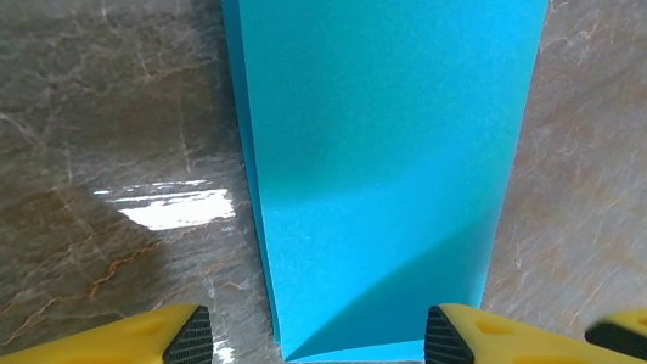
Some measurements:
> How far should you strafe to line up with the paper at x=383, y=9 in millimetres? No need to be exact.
right: 12 millimeters
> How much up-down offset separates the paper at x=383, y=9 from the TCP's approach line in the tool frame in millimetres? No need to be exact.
up: 56 millimeters
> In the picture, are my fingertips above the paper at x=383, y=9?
no
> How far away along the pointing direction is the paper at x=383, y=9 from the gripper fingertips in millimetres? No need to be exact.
24 millimeters
